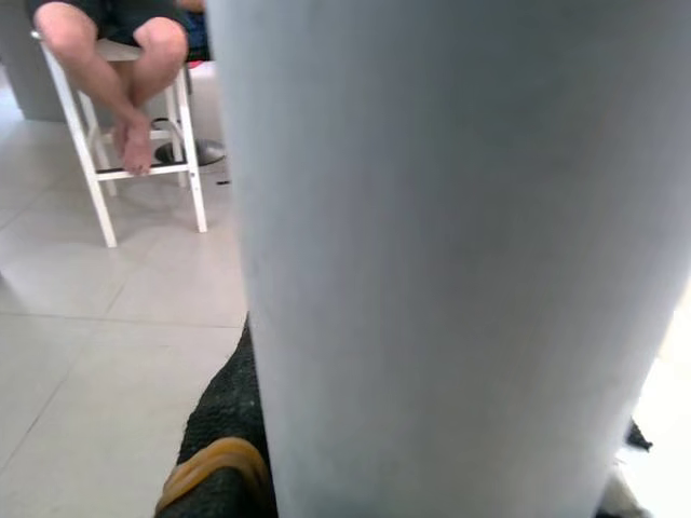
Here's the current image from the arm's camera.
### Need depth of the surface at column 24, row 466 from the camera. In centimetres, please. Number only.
79

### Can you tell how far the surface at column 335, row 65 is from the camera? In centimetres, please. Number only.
4

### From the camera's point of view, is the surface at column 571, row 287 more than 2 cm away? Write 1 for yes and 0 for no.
1

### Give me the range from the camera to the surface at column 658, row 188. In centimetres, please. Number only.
4

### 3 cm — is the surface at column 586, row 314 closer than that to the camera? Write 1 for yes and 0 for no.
0

